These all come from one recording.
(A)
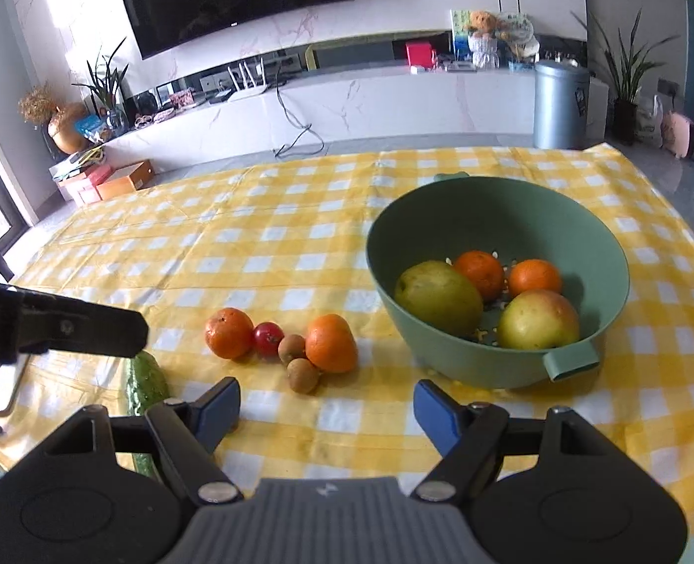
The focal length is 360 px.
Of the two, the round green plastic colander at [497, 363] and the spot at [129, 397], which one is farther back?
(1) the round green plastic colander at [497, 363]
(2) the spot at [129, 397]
(2)
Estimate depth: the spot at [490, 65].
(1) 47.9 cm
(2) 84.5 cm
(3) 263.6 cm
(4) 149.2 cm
(4)
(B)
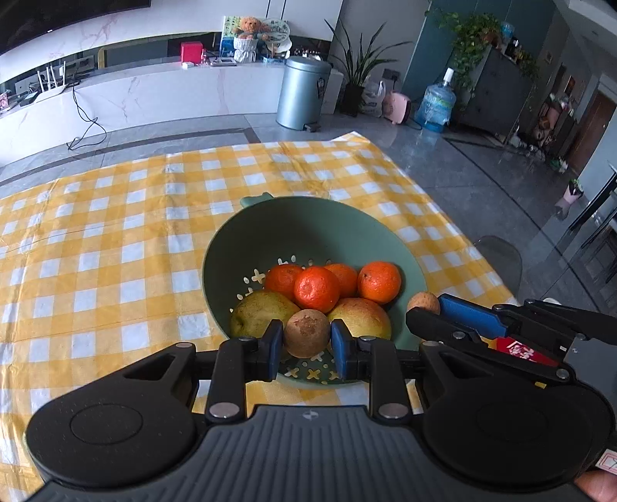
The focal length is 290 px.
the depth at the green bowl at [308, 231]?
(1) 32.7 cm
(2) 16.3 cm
(1)
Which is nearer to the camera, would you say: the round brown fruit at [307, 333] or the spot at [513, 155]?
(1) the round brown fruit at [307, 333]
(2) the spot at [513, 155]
(1)
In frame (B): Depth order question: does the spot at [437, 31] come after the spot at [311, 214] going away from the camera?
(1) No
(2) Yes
(2)
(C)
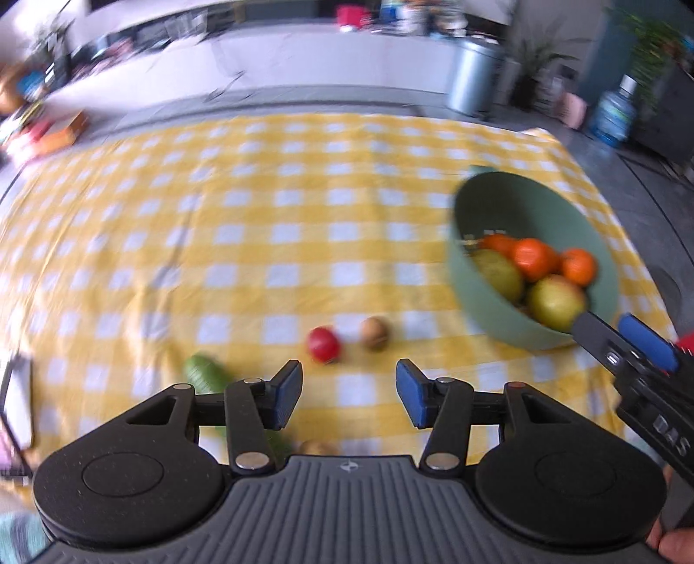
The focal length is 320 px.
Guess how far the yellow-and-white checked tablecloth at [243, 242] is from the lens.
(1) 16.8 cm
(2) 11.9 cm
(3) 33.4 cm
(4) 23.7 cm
(3)
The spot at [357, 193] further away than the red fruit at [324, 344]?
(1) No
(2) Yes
(2)
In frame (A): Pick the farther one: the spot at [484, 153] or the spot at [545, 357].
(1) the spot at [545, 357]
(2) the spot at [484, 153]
(2)
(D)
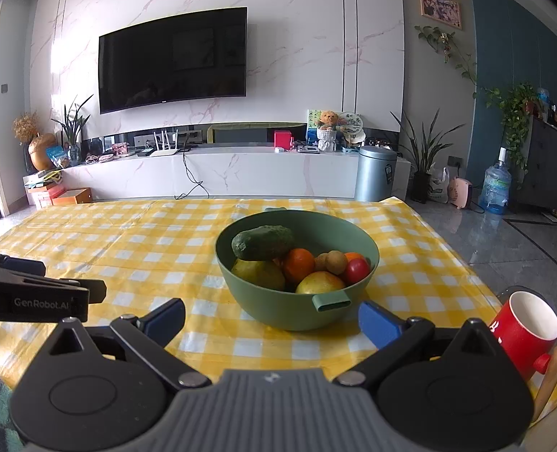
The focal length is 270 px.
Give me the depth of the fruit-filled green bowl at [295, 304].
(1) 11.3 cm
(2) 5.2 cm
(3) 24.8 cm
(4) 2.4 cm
(3)
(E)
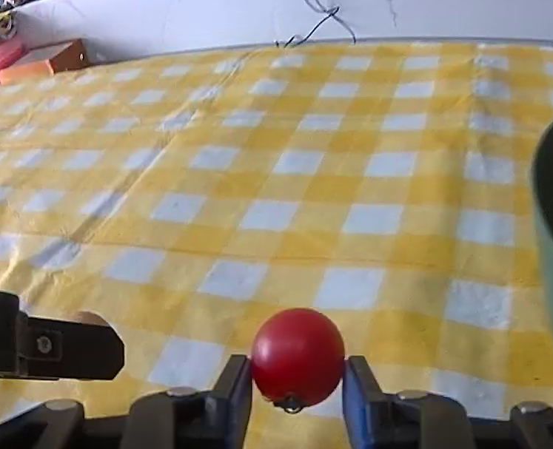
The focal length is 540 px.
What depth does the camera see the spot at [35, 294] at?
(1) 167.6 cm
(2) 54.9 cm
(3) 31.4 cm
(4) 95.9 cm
(3)
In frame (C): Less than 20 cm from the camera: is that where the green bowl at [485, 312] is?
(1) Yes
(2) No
(2)
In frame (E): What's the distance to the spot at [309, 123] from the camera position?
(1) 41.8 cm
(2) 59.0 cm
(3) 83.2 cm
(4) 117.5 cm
(1)
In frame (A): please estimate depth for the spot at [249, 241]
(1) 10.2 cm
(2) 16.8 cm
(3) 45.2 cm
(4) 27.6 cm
(3)
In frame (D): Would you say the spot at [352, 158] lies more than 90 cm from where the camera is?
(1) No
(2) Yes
(2)
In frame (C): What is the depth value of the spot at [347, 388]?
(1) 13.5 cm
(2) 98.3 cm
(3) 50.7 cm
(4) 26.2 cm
(4)
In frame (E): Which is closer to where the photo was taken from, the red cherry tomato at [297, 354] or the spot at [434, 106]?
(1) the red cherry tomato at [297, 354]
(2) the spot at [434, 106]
(1)
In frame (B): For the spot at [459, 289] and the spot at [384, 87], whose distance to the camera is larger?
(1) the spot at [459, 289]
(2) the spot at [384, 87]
(2)
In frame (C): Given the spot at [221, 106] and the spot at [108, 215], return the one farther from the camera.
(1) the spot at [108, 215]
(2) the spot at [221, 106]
(2)
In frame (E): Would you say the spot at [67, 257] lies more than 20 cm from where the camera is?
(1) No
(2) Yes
(2)
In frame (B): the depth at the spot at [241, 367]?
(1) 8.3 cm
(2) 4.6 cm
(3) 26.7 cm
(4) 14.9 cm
(1)
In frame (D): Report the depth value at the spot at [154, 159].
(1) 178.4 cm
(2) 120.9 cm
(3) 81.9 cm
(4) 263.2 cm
(1)
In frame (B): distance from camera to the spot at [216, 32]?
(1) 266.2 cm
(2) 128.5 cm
(2)
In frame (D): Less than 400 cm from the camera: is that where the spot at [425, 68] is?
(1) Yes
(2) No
(1)
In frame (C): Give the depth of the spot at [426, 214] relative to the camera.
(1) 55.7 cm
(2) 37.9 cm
(2)
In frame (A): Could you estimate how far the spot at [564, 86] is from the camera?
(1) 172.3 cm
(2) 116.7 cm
(2)
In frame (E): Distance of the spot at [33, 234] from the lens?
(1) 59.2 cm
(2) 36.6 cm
(2)
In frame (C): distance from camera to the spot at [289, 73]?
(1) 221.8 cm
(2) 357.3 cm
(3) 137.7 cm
(3)
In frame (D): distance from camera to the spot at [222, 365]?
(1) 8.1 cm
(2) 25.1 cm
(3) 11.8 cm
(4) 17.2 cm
(2)
